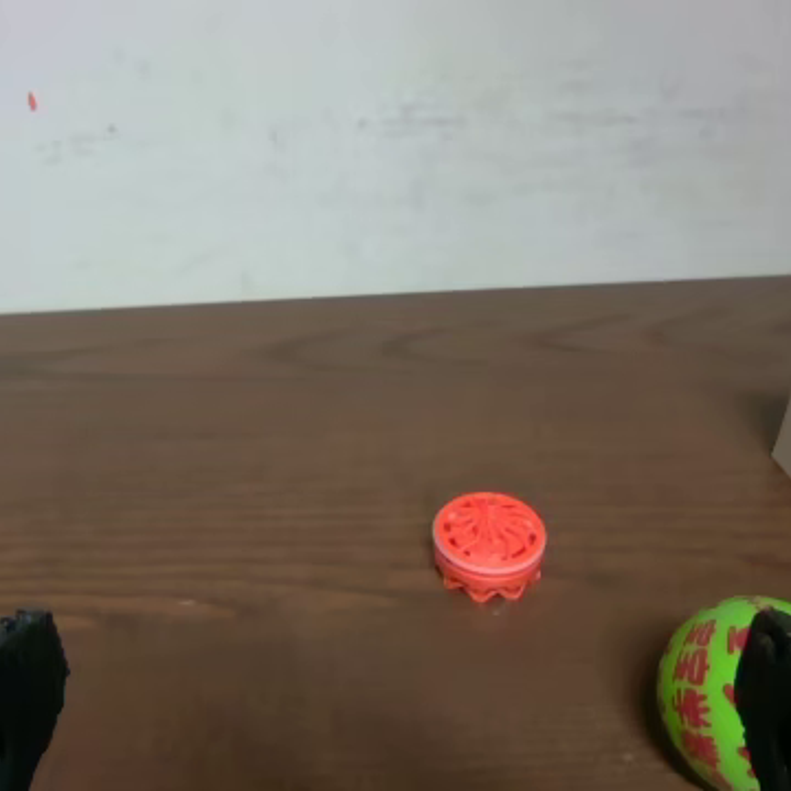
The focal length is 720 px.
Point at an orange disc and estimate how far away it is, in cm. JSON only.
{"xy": [486, 528], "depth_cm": 33.3}
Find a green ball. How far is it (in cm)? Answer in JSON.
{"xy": [702, 655], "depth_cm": 23.2}
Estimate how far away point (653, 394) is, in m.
0.47
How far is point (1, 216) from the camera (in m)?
0.57
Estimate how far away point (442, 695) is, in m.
0.28
